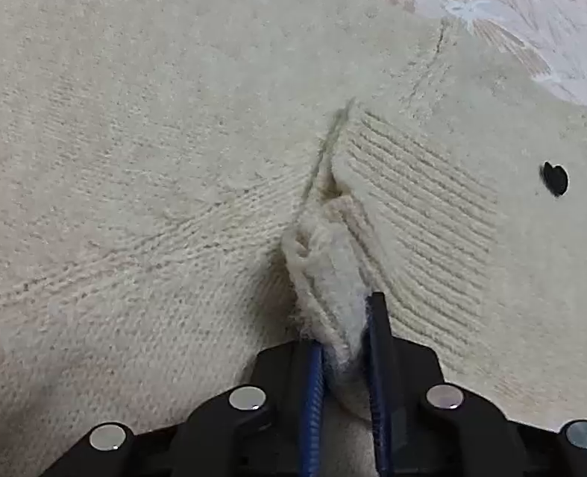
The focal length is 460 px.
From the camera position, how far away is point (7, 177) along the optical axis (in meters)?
0.106

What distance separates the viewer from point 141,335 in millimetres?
107

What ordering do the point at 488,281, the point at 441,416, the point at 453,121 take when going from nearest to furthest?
the point at 441,416 < the point at 488,281 < the point at 453,121

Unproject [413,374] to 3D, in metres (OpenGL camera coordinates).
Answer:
(0.024, -0.028, -0.089)

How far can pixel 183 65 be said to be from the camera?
145 mm

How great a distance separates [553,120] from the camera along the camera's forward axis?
0.687ft

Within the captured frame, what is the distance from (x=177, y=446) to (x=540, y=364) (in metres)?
0.128

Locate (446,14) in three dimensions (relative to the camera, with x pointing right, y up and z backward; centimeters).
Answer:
(9.0, 13.4, -24.1)

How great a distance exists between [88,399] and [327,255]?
7.0 cm

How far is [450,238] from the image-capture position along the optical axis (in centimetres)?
14.4

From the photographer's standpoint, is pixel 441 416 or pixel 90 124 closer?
pixel 441 416

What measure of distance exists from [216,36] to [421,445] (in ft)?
0.487

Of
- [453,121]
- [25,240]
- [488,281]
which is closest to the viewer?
[25,240]

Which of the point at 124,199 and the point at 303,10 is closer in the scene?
the point at 124,199

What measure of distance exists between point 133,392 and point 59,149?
6.8 centimetres

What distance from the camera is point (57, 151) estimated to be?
0.377 ft

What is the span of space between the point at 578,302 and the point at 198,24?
189 mm

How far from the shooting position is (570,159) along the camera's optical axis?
0.204 m

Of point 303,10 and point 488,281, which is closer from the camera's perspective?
point 488,281

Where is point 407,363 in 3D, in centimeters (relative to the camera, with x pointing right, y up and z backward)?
(2.3, -2.7, -9.2)

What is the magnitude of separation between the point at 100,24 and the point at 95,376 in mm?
114

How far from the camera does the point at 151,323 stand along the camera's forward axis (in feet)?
0.356

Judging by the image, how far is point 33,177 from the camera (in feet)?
0.359
